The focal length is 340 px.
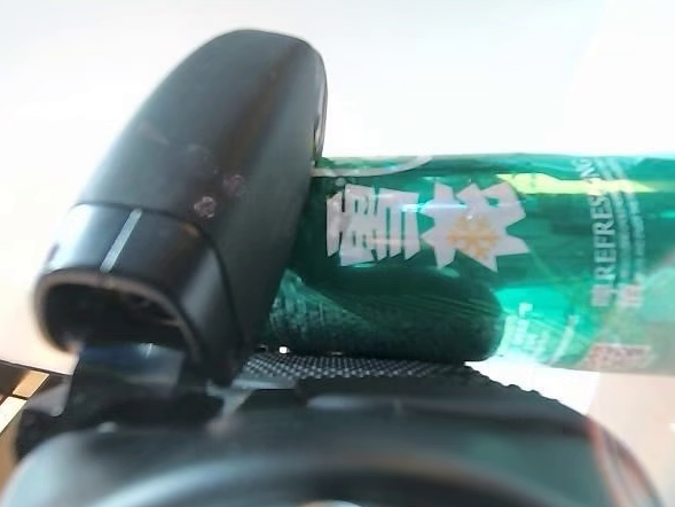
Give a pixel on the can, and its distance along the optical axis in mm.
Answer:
[526,246], 76 mm

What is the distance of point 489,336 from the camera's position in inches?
3.13

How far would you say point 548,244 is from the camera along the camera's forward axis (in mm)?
77

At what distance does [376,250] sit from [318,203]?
0.054ft

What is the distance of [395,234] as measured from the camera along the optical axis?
0.075m

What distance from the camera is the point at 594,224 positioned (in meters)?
0.077

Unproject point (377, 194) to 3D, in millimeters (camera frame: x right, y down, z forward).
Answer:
(9, -13, 77)

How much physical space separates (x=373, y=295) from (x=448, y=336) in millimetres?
20

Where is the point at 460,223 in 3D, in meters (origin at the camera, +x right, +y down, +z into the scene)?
(0.026, -0.006, 0.076)

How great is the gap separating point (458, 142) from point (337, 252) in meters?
0.205

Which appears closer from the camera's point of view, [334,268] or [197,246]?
[197,246]

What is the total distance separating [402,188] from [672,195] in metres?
0.058

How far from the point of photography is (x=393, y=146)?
0.837ft

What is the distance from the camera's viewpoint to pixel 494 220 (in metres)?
0.077

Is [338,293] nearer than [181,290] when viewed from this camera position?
No

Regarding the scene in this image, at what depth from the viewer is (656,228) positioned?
0.255 ft

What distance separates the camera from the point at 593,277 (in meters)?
0.078

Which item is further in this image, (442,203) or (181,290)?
(442,203)
